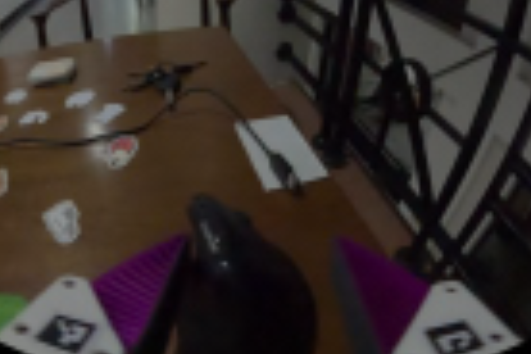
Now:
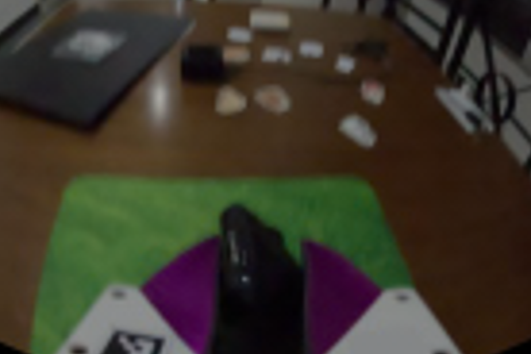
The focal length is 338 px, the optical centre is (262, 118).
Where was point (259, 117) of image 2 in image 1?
out of view
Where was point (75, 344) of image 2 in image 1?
on the gripper
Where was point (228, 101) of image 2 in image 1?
out of view
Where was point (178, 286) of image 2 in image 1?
out of view
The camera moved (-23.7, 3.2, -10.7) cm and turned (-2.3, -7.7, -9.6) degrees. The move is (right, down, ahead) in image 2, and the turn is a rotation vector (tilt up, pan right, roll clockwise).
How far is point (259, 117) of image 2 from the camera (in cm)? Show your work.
In image 1: out of view, so can't triangulate
Depth ≈ 35.0 cm
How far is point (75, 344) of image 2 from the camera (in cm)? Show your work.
In image 1: it moves with the camera, so can't triangulate
Depth ≈ 6.9 cm
